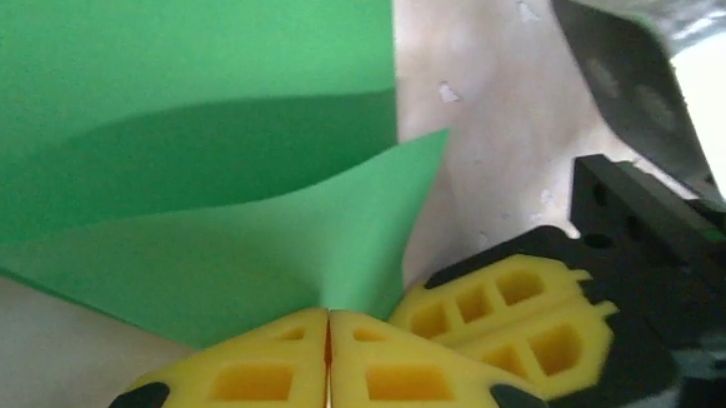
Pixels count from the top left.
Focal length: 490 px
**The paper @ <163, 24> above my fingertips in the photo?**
Yes

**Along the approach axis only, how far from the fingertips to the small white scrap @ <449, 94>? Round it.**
Approximately 7 centimeters

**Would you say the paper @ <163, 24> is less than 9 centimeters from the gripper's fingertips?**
Yes

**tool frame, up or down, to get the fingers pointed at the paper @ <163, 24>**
Up

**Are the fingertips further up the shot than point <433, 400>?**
Yes

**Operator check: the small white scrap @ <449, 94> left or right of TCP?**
Right

